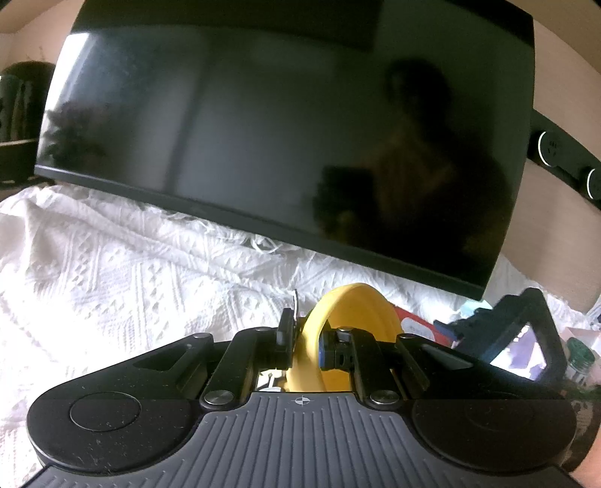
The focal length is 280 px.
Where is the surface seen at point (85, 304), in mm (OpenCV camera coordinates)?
(-182, 47, 182)

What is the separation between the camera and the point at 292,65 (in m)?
0.245

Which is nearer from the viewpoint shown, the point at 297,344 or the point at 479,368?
the point at 479,368

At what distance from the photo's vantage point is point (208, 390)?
0.200 feet

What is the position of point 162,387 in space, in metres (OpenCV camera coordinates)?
(-0.035, 0.035, 0.058)

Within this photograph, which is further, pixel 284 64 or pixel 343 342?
pixel 284 64

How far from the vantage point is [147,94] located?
10.33 inches

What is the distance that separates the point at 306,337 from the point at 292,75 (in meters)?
0.253

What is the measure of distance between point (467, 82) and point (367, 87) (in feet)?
0.379

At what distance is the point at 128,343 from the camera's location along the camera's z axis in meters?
0.170

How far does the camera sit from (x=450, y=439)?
4.3 cm

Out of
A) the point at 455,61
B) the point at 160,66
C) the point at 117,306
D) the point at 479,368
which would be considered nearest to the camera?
the point at 479,368

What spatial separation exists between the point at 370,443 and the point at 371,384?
20 millimetres

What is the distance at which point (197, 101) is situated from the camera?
263 millimetres

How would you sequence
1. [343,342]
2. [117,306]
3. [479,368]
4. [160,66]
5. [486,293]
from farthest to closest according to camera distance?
[486,293], [160,66], [117,306], [343,342], [479,368]

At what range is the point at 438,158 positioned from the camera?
255 millimetres

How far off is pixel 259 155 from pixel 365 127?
112mm

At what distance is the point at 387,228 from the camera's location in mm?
284

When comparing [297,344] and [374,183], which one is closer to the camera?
[297,344]

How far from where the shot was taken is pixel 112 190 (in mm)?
302

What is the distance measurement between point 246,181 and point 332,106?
0.119m

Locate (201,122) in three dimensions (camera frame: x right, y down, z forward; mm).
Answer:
(-109, -136, 271)

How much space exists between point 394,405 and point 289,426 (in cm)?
2.6
